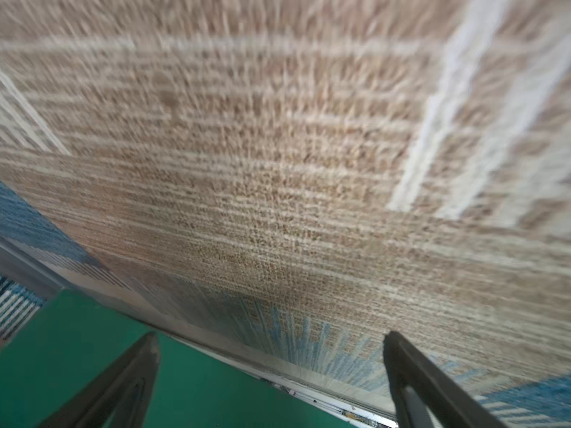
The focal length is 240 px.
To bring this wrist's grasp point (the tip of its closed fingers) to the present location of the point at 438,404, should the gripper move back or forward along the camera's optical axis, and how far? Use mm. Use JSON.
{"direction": "back", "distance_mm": 27}

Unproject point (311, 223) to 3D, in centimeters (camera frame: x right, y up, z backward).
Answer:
(1.1, -0.4, -10.9)

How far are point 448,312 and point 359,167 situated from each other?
101 mm

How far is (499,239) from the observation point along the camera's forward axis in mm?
88

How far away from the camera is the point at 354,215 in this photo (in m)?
0.098

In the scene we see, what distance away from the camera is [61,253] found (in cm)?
30.2

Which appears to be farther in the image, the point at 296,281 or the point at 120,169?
the point at 296,281

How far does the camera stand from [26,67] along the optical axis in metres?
0.088

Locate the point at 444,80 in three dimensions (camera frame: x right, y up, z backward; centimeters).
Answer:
(3.7, 2.9, -5.8)

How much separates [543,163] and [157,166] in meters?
0.134

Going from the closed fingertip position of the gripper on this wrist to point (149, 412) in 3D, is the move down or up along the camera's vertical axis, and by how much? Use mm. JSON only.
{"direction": "down", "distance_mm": 65}

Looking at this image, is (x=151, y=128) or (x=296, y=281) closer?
(x=151, y=128)

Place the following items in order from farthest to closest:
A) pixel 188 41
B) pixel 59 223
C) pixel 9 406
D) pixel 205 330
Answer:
pixel 205 330 > pixel 59 223 > pixel 9 406 > pixel 188 41

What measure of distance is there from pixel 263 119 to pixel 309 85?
18mm

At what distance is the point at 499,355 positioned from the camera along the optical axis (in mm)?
151

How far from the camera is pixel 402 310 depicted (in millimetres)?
144

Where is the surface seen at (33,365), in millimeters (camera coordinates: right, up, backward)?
(-173, -97, -155)

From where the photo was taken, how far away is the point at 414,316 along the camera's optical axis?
0.473 feet

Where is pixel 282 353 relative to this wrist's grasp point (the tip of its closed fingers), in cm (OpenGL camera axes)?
(0.0, -12.8, -23.4)

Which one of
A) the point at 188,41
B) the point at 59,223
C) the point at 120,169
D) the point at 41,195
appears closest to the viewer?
the point at 188,41

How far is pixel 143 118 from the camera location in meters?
0.090

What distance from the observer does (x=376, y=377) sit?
267 millimetres

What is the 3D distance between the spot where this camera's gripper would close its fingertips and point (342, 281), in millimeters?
58

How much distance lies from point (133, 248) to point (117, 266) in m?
0.093

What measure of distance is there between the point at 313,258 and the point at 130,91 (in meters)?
0.105

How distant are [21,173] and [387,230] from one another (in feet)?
0.772
